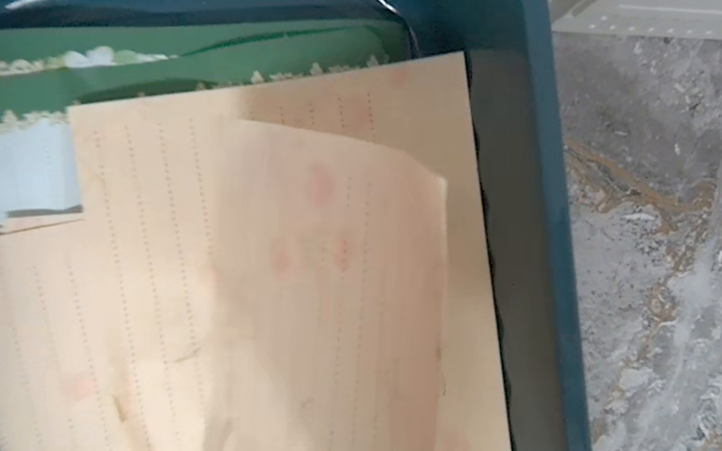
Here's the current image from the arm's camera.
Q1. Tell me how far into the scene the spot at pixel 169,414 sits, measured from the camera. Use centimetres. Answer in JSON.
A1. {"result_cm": 17.1}

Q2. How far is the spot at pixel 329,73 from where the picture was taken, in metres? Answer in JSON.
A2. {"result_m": 0.175}

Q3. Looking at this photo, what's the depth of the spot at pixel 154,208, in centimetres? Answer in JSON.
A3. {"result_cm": 17.0}

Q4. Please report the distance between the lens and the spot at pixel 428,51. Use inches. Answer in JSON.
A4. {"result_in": 7.4}

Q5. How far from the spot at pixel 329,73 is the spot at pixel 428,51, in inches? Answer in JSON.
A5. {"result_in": 1.3}

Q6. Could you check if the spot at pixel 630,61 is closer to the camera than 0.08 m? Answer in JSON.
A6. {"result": false}

